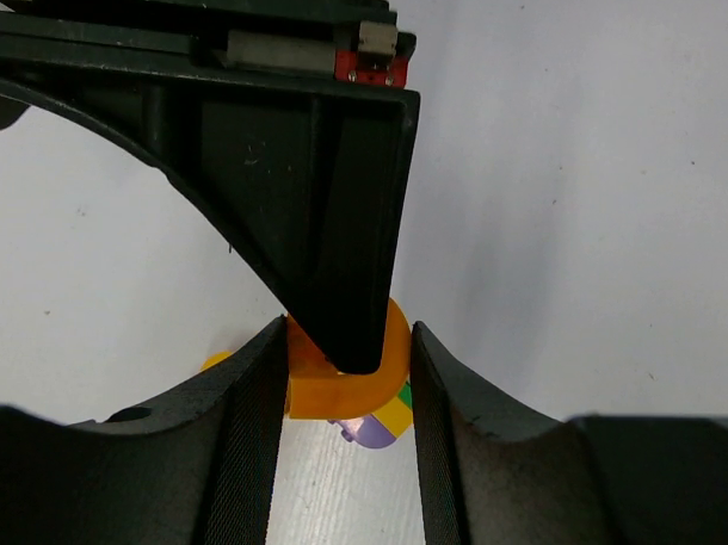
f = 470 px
which of the spot at pixel (331,366) and the spot at pixel (514,359) does the camera see from farther away
spot at pixel (514,359)
what depth is the spot at pixel (651,173) at
(in inches) Digits only.
13.3
Along the viewing direction, how far away is the spot at pixel (308,140), in inches? Digits only.
4.6
Which is closest to the camera between the spot at pixel (159,110) and the spot at pixel (106,410)?
spot at pixel (159,110)
